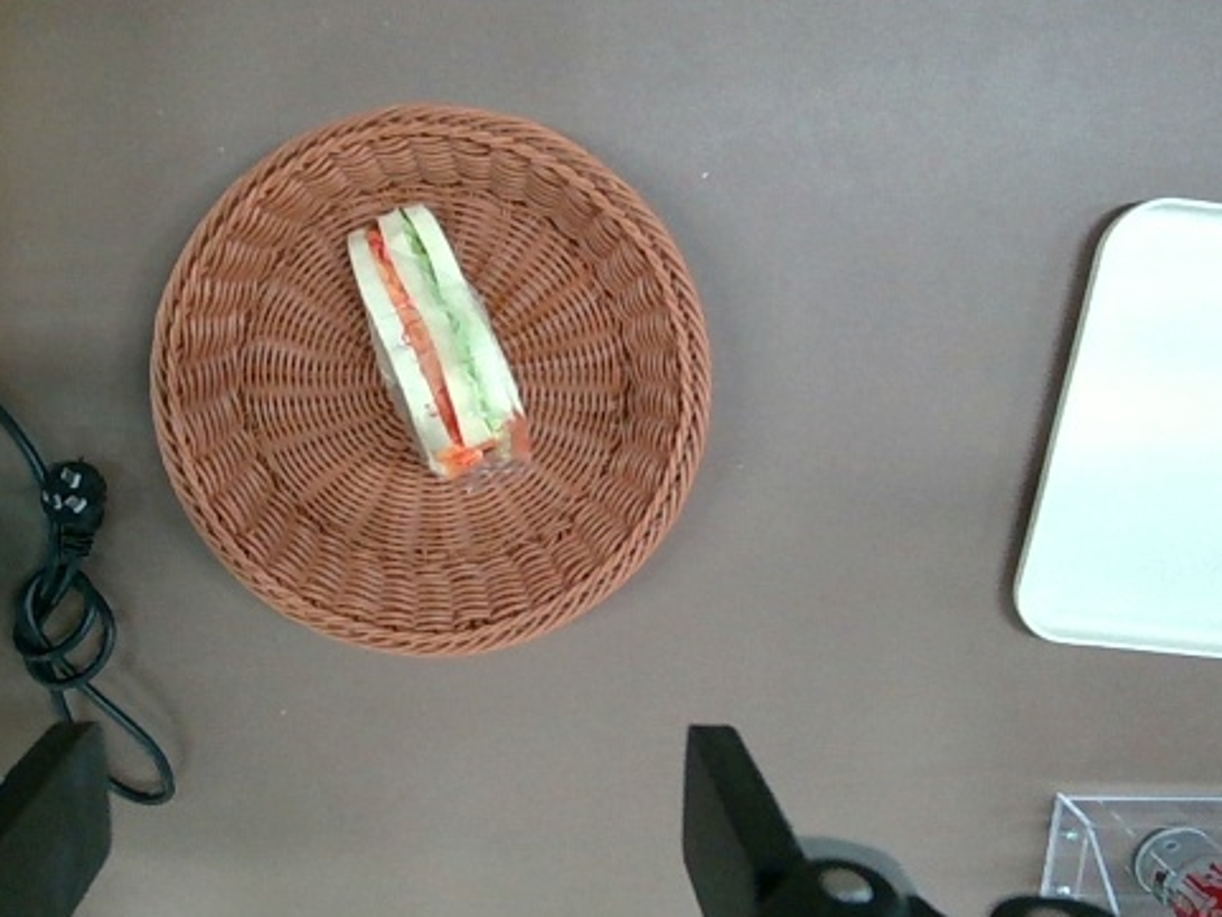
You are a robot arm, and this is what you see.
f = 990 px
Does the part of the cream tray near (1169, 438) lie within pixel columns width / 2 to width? Yes
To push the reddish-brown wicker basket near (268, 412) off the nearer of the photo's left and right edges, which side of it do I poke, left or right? Right
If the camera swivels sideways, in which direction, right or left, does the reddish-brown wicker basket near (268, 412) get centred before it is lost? Left
